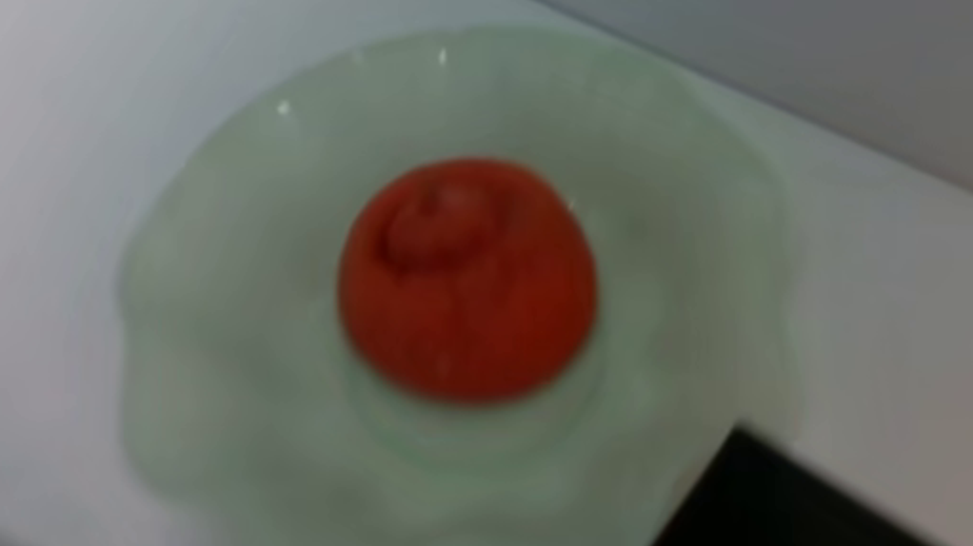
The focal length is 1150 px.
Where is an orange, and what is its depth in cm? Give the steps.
Location: (467, 276)
Edge pixels: (340, 297), (595, 265)
Size in pixels = sqrt((595 - 340)^2 + (297 - 265)^2) = 257 px
Physical size: about 8.5 cm
Depth = focal length * physical size / size in pixels = 1150 * 8.5 / 257 = 38.0 cm
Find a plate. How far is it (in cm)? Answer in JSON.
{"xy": [208, 280], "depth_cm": 38.6}
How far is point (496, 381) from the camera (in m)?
0.368
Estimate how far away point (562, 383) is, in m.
0.384
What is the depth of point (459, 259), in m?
0.364
